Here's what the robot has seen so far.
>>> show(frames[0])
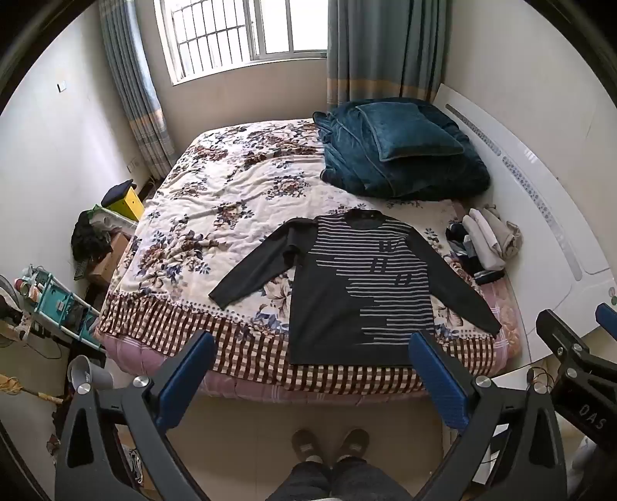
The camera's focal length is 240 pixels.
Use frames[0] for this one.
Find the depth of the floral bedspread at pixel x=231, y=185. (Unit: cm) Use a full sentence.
Looking through the camera, the floral bedspread at pixel x=231, y=185 is about 109.7 cm away.
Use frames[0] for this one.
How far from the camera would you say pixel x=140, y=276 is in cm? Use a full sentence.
Pixel x=140, y=276 has a depth from the camera of 81.5 cm.
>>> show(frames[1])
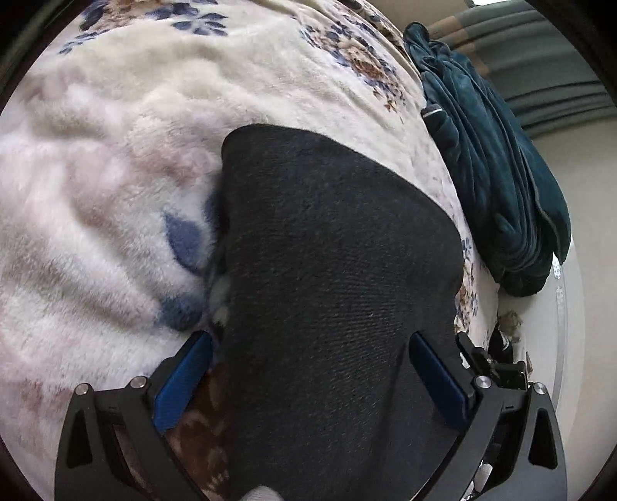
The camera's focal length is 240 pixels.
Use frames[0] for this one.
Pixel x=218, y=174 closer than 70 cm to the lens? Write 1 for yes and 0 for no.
0
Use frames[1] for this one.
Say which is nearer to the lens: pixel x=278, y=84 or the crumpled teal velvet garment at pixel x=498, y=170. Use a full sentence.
When pixel x=278, y=84 and the crumpled teal velvet garment at pixel x=498, y=170 are compared by distance to the camera, the closer is pixel x=278, y=84.
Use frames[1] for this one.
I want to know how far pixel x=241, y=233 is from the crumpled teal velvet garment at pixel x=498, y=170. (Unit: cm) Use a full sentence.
The estimated distance from the crumpled teal velvet garment at pixel x=498, y=170 to pixel x=241, y=233 is 51.9 cm.
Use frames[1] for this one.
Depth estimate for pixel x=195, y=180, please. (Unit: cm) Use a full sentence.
Pixel x=195, y=180 sits 9.8 cm from the camera.
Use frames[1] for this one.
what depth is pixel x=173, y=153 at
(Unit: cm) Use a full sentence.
The distance from the camera to pixel x=173, y=153 is 9.0 cm.
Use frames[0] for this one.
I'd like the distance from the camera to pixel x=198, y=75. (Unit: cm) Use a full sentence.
The camera sees pixel x=198, y=75 at a depth of 134.8 cm.
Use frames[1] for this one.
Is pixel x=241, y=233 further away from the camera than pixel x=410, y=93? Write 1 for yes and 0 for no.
0
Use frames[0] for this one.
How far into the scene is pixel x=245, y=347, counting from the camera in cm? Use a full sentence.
Pixel x=245, y=347 lies at roughly 66.4 cm from the camera.
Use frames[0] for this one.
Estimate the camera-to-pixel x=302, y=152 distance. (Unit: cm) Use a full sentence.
Pixel x=302, y=152 appears at a camera distance of 122.6 cm.
